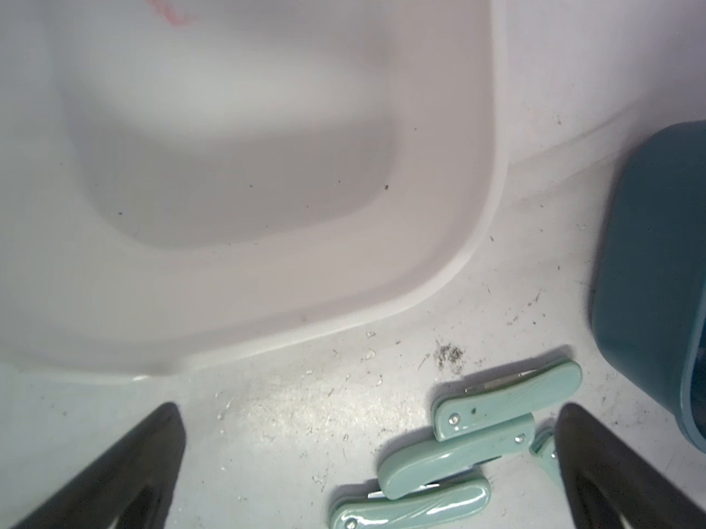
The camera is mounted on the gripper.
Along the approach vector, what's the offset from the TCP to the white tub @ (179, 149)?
3.4 inches
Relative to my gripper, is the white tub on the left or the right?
left
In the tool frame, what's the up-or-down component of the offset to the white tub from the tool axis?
up 1.6 inches
